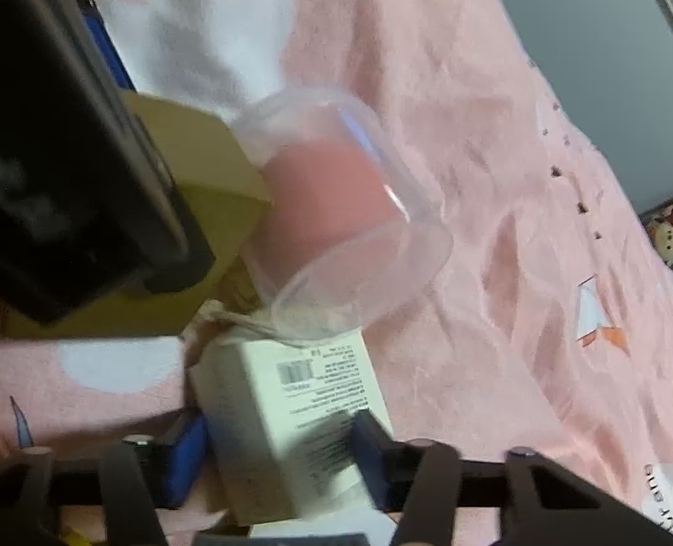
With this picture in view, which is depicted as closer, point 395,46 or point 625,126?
point 395,46

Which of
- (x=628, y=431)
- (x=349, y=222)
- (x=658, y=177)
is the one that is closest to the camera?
(x=349, y=222)

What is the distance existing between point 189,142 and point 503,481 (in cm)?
10.5

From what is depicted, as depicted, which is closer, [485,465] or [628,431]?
[485,465]

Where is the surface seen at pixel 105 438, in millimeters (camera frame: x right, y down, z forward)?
(-68, 49, 120)

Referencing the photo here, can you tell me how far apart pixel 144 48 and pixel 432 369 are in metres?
0.156

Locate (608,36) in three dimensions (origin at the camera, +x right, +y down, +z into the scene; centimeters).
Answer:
(81.4, -70.2, 106.9)

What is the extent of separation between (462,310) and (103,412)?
0.486 feet

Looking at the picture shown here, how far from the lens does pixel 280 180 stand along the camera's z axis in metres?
0.124

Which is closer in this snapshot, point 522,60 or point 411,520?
point 411,520

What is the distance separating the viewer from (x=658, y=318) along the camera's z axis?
0.474 m

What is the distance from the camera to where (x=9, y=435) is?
105mm

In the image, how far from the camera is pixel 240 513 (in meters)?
0.129

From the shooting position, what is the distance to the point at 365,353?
15.6 cm

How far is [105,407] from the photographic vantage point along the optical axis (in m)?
0.123

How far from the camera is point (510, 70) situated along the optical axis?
212mm

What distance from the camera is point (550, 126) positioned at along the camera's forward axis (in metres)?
0.380

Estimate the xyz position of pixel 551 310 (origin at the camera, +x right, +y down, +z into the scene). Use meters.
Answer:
(0.132, 0.021, 0.263)

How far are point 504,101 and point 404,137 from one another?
67mm

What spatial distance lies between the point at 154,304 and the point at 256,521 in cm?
7.3

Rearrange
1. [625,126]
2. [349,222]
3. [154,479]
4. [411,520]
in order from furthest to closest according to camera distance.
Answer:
[625,126] → [349,222] → [154,479] → [411,520]

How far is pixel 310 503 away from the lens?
12.5 centimetres
